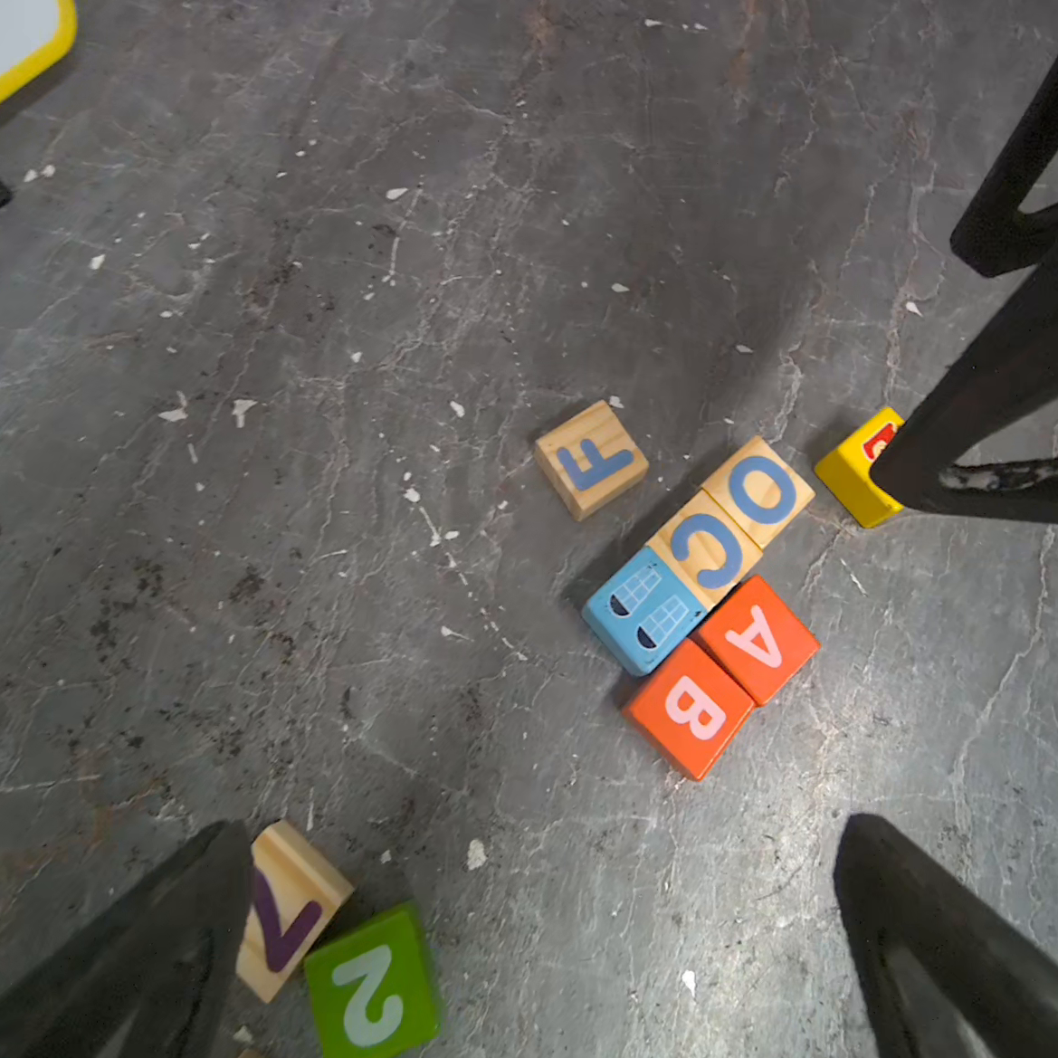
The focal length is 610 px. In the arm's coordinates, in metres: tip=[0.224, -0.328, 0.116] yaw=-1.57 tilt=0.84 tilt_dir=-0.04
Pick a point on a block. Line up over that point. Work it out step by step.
Block: pixel (758, 640)
Where the gripper would land: (529, 817)
Gap right in the image: about 0.073 m
Gap up in the image: about 0.050 m
Image right, in the arm's axes = (cos(yaw), sin(yaw)) = (cos(-1.57), sin(-1.57)) = (0.001, -1.000)
Image up, in the arm's axes = (-sin(yaw), cos(yaw)) = (1.000, 0.001)
Move = gap right * image right + gap up * image up = 0.073 * (0.001, -1.000) + 0.050 * (1.000, 0.001) = (0.050, -0.073) m
New position = tip + move = (0.224, -0.328) + (0.050, -0.073) = (0.274, -0.401) m
Length of the move = sqrt(0.050^2 + (-0.073)^2) = 0.088 m
Lined up before the move (within 0.02 m)? 0.088 >= 0.02, so no
